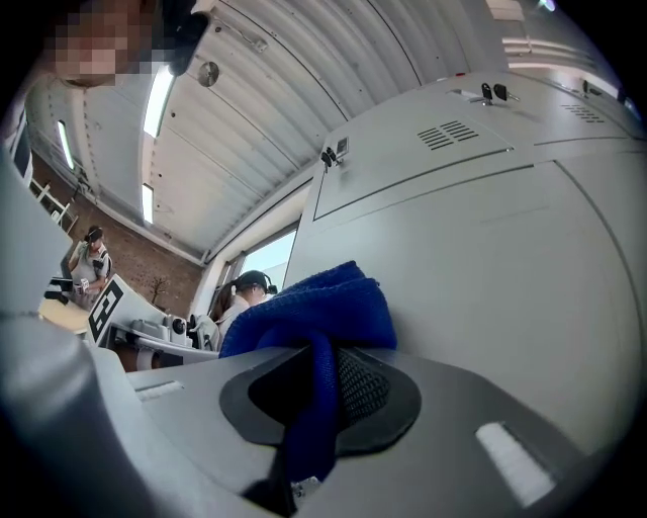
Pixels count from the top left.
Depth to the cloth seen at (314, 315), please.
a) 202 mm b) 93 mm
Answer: b
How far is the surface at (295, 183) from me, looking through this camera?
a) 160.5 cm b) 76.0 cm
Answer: a
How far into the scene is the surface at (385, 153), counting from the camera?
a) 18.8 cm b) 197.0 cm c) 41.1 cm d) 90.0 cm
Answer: a
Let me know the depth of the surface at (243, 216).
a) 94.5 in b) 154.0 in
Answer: a
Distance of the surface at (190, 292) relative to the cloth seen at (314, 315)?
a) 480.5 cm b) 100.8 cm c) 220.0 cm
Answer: a
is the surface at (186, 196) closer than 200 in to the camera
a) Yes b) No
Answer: a
